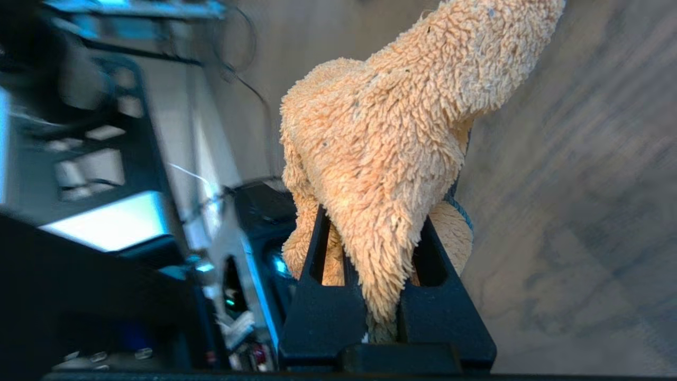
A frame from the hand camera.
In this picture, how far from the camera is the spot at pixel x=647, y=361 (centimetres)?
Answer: 24.9 cm.
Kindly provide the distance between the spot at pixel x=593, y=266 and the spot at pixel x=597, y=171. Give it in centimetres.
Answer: 7.6 cm.
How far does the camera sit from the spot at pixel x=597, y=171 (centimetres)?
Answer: 26.5 cm.
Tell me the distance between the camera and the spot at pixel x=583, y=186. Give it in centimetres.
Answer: 27.4 cm.
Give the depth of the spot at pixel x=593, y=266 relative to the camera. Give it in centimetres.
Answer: 27.2 cm.
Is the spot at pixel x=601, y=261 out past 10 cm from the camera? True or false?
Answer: True.
